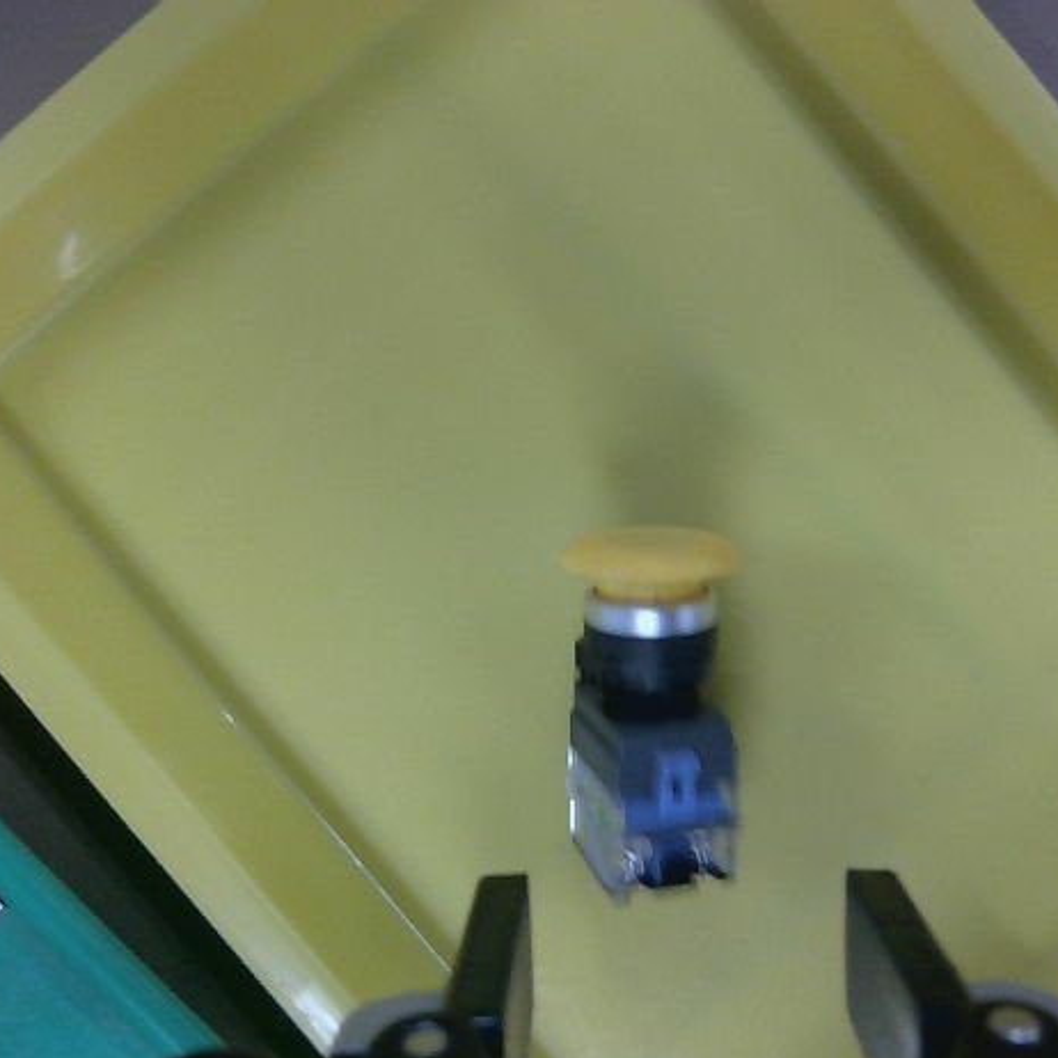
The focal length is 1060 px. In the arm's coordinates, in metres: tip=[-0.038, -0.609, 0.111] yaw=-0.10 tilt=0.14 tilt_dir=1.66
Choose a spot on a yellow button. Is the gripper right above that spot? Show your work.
Yellow button: pixel (649, 713)
Going straight down, the gripper lands at: (673, 842)
Gap right in the image ≈ -0.005 m
Gap up in the image ≈ 0.026 m
Image right, in the arm's axes = (cos(yaw), sin(yaw)) = (cos(-0.10), sin(-0.10)) = (0.995, -0.100)
Image up, in the arm's axes = (-sin(yaw), cos(yaw)) = (0.100, 0.995)
Move = gap right × image right + gap up × image up = -0.005 × (0.995, -0.100) + 0.026 × (0.100, 0.995) = (-0.002, 0.026) m
Goal = tip + move = (-0.038, -0.609) + (-0.002, 0.026) = (-0.040, -0.583) m
Length of the move = √((-0.002)² + 0.026²) = 0.026 m
Lined up (within 0.02 m)? 0.026 ≥ 0.02, so no
